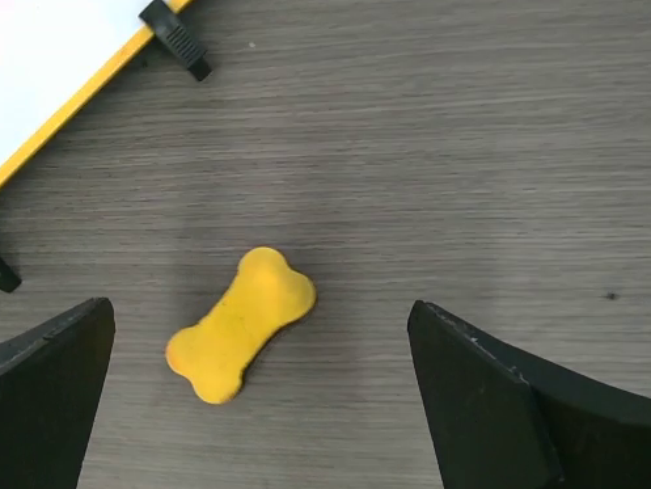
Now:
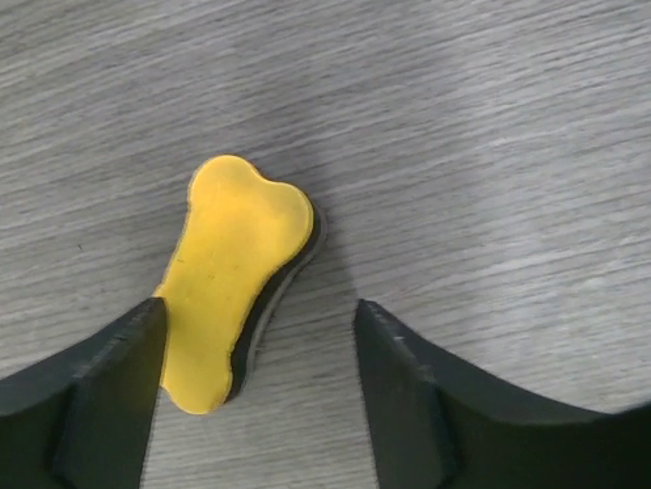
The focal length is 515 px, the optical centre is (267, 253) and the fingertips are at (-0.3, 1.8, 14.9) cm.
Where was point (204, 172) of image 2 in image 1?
[253, 253]
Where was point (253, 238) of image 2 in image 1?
[274, 301]
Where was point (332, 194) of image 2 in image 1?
[322, 284]
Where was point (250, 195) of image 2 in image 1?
[278, 275]
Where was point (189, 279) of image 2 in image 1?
[226, 317]
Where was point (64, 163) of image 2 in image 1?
[159, 220]
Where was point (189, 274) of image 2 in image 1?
[227, 313]
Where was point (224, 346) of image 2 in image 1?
[240, 363]
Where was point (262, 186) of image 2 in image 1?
[287, 272]
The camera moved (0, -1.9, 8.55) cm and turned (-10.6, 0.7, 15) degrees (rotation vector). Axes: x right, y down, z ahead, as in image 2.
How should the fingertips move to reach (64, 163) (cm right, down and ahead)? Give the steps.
In image 1: (159, 220)
Lens distortion: small
Corrected for the turn = (159, 220) rotated by (10.6, -0.7, -15) degrees = (132, 154)
Disparity in x = 132 - 64 = 68 px
Pixels from centre = 132 - 267 = -135 px
Depth = (focal length * move right - pixels from centre * move ahead) / disparity = (515 * 0 - (-135) * 8.55) / 68 = (0 - (-1154.25)) / 68 = 1154.25 / 68 = 17.0 cm
Right of the camera = (x - centre x) * depth / focal length = (64 - 267) * 17.0 / 515 = -6.7 cm
Down from the camera = (y - centre y) * depth / focal length = (163 - 253) * 17.0 / 515 = -3.0 cm
From the fingertips = (right, down, depth) - fingertips = (-6.7, -3.0, 17.0) - (-0.3, 1.8, 14.9) = (-6.4, -4.8, 2.1) cm
Would the fingertips close on that exact spot? no
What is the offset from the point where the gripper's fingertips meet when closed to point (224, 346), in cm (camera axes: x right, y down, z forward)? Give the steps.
In image 1: (240, 363)
Lens distortion: small
Corrected for the turn = (240, 363) rotated by (10.6, -0.7, -15) degrees = (251, 271)
Disparity in y = 271 - 346 = -75 px
Pixels from centre = 271 - 253 = 18 px
Depth = (focal length * move down - pixels from centre * move ahead) / disparity = (515 * (-1.9) - 18 * 8.55) / (-75) = (-978.5 - 153.9) / (-75) = -1132.4 / (-75) = 15.1 cm
Right of the camera = (x - centre x) * depth / focal length = (224 - 267) * 15.1 / 515 = -1.3 cm
Down from the camera = (y - centre y) * depth / focal length = (346 - 253) * 15.1 / 515 = 2.7 cm
From the fingertips = (right, down, depth) - fingertips = (-1.3, 2.7, 15.1) - (-0.3, 1.8, 14.9) = (-1.0, 0.9, 0.2) cm
Would the fingertips close on that exact spot? yes
